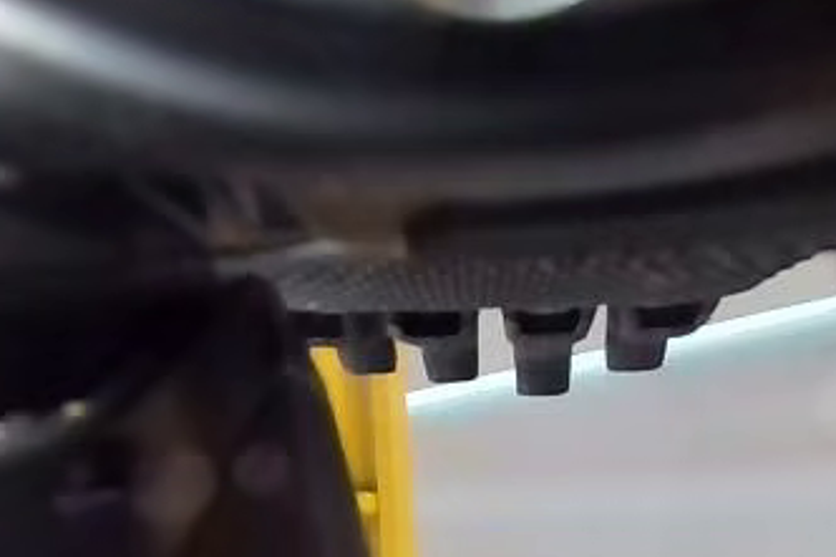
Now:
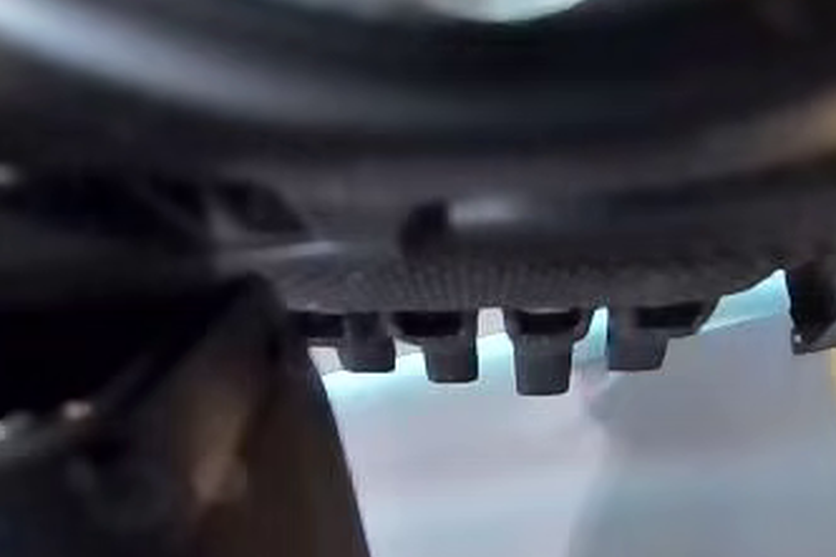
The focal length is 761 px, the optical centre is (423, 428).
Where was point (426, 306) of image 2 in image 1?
on the gripper
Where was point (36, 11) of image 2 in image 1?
moved
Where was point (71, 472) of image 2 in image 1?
on the gripper
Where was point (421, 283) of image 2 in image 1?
on the gripper
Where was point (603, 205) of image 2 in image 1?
on the gripper
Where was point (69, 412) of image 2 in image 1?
on the gripper
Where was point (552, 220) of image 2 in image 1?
on the gripper
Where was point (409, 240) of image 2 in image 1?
on the gripper
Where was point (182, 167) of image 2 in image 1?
on the gripper
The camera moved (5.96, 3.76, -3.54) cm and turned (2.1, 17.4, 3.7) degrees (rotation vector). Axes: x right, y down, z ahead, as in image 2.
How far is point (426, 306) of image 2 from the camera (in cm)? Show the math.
Match in image 1: it moves with the camera, so can't triangulate
Depth by eye: about 8.4 cm
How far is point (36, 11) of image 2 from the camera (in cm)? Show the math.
Match in image 1: it moved, so can't triangulate
Depth by eye: about 5.2 cm
